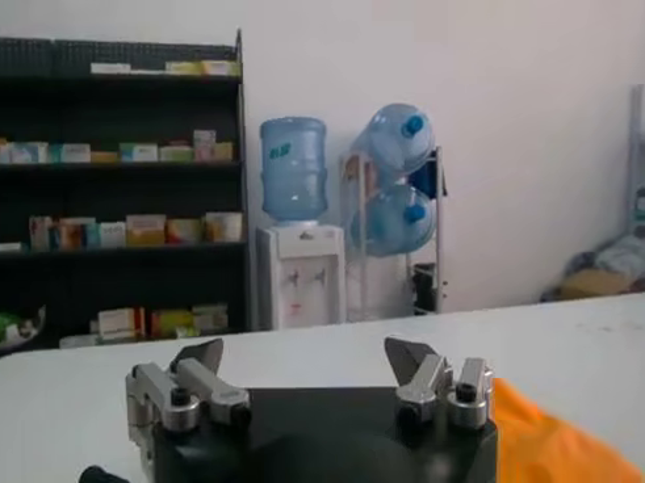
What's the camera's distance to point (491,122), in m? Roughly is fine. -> 2.22
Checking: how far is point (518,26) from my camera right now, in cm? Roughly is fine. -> 221
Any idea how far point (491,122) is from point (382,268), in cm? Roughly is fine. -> 92
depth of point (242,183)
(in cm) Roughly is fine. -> 177
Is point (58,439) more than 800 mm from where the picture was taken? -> no
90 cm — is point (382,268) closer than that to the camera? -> no
